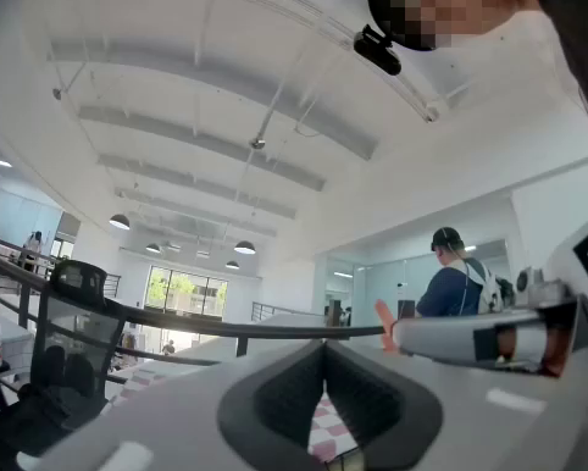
What is the depth value of pixel (317,223)? Tell me briefly.
About 3.94m.
What is the depth value of pixel (397,259)? Tell me briefly.
About 3.80m.
What is the depth value of pixel (236,214)? Tell me briefly.
About 5.44m.
What is the depth value of pixel (157,178)? Tell me briefly.
About 3.87m.
What is the depth value of pixel (315,122)? Tell me briefly.
About 2.38m.
What is the depth value of pixel (350,120)? Tell me briefly.
About 2.33m.
Report the depth value at pixel (272,177). Tell me briefly.
Somewhere near 3.94m.
